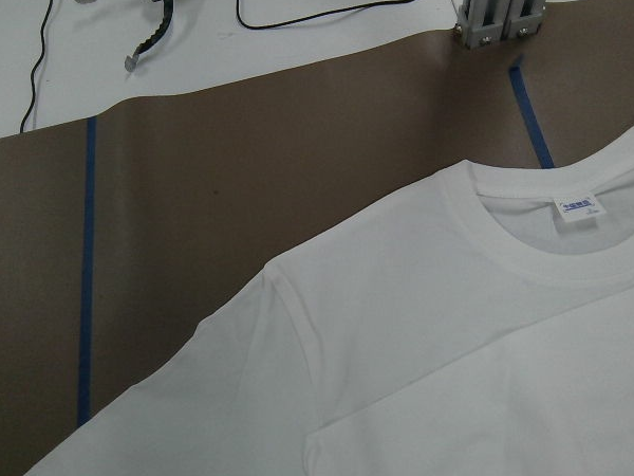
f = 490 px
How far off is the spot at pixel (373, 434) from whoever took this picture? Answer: ~340 millimeters.
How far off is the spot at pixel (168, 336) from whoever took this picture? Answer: ~393 millimeters.
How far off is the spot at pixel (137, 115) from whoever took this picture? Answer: ~479 millimeters.
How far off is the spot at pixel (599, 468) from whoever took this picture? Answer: ~309 millimeters.
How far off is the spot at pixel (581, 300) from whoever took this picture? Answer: ~351 millimeters.
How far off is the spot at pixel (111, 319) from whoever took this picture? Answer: ~407 millimeters.
